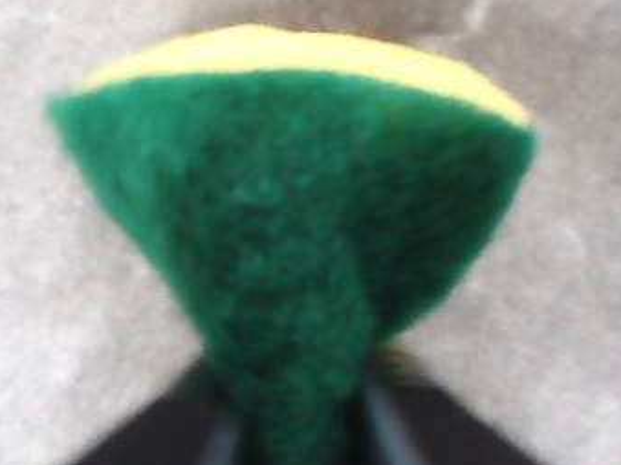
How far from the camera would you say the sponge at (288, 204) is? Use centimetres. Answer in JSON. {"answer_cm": 9.5}
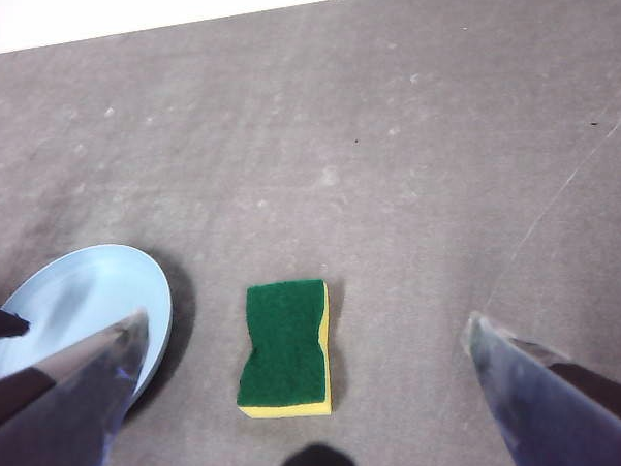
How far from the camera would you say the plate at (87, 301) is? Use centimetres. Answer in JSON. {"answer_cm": 46.5}
